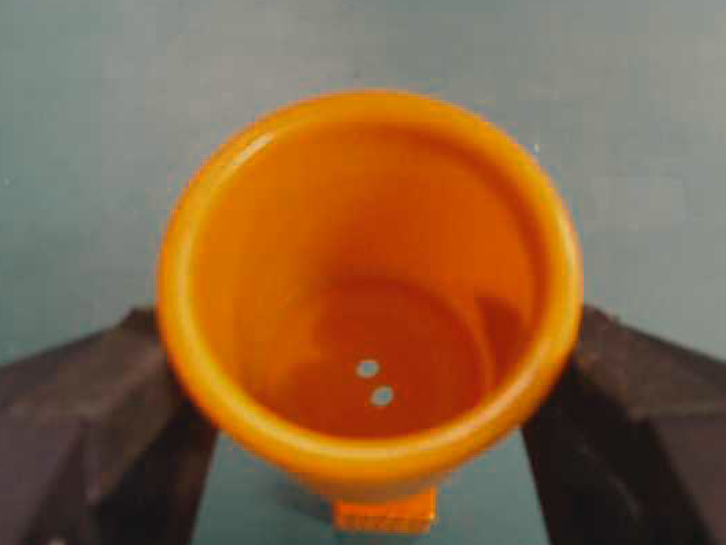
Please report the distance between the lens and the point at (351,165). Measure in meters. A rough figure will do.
Estimated at 0.13m.
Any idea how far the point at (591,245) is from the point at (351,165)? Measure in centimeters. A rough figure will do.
Straight line: 16cm.
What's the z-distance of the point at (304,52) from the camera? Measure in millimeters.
304mm, roughly.
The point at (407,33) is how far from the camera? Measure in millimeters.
309mm, roughly.
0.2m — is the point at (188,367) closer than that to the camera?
Yes
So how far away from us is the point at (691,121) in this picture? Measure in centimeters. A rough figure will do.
30cm or so.
